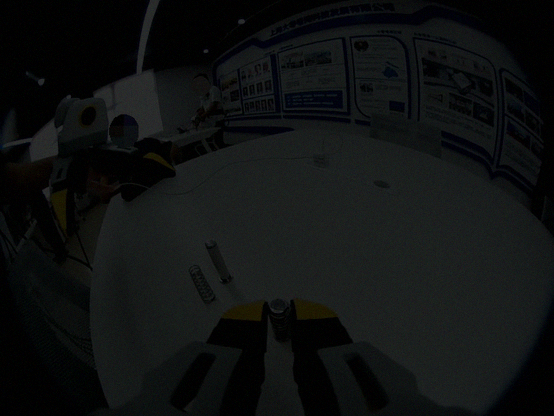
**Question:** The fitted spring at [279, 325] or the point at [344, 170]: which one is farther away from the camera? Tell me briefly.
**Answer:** The point at [344, 170] is deeper.

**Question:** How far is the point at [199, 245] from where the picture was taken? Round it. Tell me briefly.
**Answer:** Close to 10 in.

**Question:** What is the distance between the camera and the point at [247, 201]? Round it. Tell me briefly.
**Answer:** Somewhere near 13 in.

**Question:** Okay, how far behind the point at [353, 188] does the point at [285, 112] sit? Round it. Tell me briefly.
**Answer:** Around 89 in deeper.

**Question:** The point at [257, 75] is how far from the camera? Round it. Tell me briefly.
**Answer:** Estimated at 102 in.

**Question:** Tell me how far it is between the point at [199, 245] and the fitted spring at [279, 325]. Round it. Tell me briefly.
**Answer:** I'd say 7 in.

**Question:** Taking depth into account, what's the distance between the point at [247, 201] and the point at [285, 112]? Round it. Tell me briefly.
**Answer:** My estimate is 110 in.

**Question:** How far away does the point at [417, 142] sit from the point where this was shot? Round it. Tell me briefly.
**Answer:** I'd say 28 in.

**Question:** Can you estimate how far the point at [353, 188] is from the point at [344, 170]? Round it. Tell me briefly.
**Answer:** Approximately 4 in.

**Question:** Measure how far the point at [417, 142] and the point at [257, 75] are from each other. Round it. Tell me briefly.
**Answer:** It's about 120 in.

